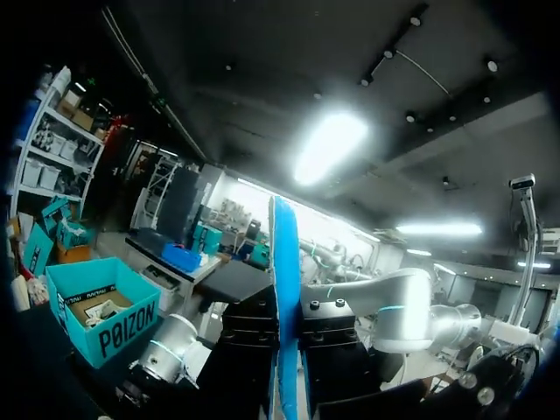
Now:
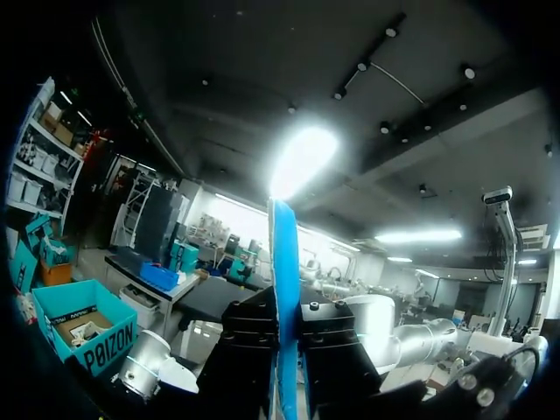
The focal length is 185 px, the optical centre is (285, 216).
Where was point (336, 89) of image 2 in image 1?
[363, 76]
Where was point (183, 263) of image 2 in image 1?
[206, 245]
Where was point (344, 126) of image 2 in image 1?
[371, 113]
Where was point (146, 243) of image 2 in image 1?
[169, 224]
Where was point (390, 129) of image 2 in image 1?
[416, 118]
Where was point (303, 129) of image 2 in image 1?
[329, 114]
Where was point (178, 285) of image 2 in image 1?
[200, 267]
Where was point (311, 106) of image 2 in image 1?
[338, 92]
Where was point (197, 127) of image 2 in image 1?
[220, 111]
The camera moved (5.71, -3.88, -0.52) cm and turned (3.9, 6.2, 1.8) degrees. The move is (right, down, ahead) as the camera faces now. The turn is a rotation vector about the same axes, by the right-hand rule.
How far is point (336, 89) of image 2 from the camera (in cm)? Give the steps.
In image 1: (363, 76)
Lens distortion: too large to triangulate
Depth by eye ≈ 137.4 cm
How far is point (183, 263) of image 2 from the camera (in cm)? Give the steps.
In image 1: (206, 245)
Lens distortion: too large to triangulate
Depth by eye ≈ 166.3 cm
